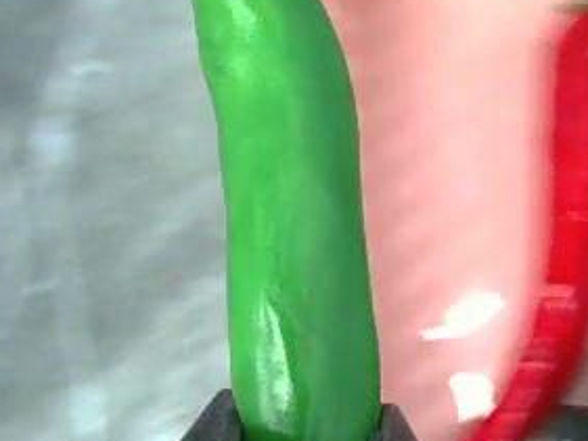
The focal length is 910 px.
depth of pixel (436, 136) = 295 millimetres
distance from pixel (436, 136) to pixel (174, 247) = 102 millimetres
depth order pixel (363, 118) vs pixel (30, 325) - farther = pixel (30, 325)
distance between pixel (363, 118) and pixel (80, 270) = 122 millimetres
